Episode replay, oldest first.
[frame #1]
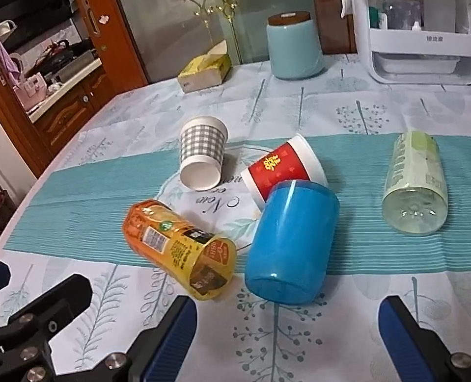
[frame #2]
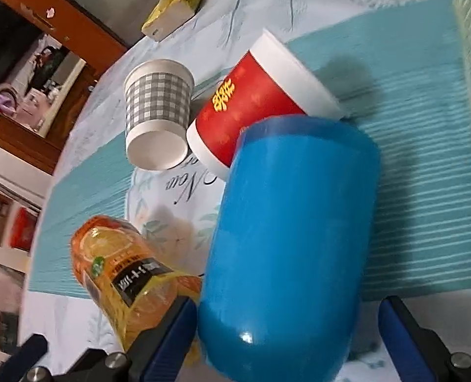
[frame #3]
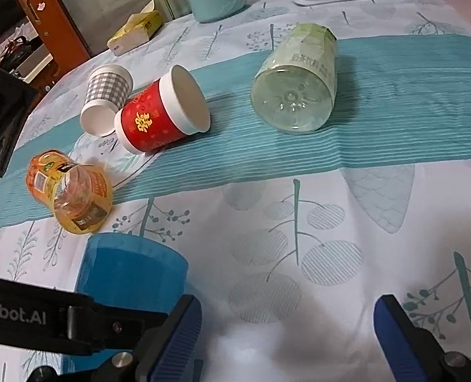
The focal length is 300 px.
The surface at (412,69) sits two hundred fifty-four millimetres from the camera.
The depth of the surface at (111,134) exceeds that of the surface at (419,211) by two hundred eight millimetres.
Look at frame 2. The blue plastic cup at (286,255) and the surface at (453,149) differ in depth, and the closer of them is the blue plastic cup at (286,255).
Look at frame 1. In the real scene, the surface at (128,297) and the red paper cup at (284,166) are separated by two hundred twenty-three millimetres, point to point.
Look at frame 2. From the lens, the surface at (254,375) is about eighty-nine millimetres away.
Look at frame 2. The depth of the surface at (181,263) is two hundred eight millimetres.
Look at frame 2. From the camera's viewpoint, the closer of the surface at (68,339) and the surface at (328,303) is the surface at (328,303).
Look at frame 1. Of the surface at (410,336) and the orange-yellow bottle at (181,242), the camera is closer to the surface at (410,336).
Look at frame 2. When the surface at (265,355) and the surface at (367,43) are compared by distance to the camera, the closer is the surface at (265,355).
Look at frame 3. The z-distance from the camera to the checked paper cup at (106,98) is three hundred forty-four millimetres.
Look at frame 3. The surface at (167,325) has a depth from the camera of ninety-three millimetres.
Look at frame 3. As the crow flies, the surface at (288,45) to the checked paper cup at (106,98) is two hundred thirty-seven millimetres.
